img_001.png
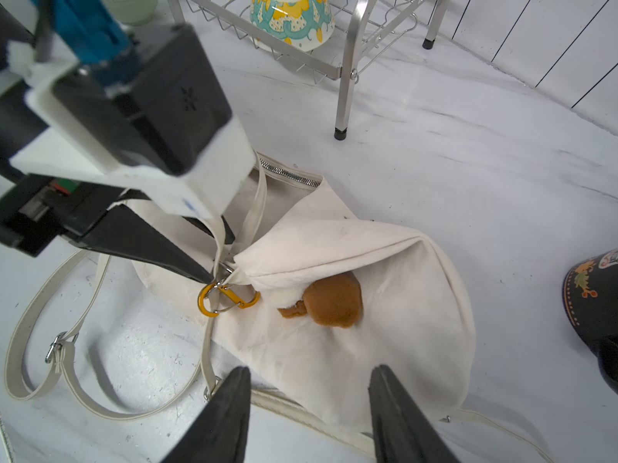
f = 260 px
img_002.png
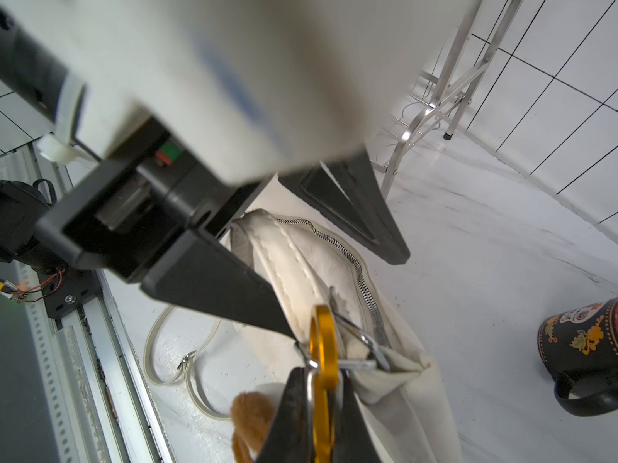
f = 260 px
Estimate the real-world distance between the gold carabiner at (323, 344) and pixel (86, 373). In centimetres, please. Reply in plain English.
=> ~43.8 cm
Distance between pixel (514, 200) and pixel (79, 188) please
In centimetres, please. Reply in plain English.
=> It comes to 58.4 cm.
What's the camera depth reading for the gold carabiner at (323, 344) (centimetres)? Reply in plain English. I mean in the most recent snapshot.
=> Approximately 8.4 cm.
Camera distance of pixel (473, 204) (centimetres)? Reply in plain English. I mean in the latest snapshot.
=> 45.8 cm from the camera.
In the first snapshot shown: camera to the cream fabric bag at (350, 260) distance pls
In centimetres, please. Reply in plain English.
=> The cream fabric bag at (350, 260) sits about 17.8 cm away.
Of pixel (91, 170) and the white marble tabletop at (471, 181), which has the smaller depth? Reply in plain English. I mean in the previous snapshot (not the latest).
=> Pixel (91, 170), I think.
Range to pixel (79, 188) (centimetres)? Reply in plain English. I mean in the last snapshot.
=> 7.0 cm or so.
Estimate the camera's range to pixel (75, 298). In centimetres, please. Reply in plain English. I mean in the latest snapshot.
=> Roughly 39.8 cm.
